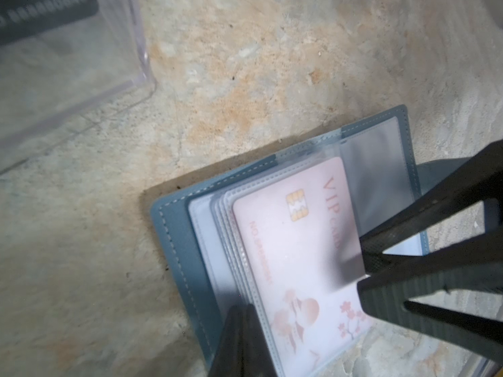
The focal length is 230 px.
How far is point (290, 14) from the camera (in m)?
0.114
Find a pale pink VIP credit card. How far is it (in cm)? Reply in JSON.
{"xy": [296, 224], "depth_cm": 9.6}
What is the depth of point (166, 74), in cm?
8.9
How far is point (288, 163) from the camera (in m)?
0.102
